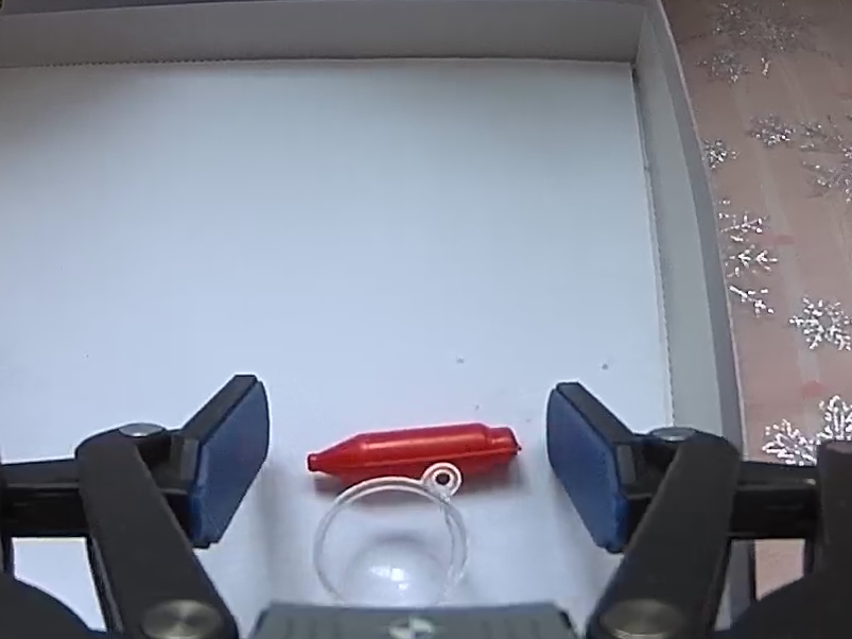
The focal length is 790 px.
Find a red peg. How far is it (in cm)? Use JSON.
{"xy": [474, 449], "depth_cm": 16.6}
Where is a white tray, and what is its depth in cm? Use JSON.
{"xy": [403, 201], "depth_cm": 23.3}
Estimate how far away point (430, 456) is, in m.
0.165
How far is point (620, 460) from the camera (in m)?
0.100
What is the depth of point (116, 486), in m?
0.079
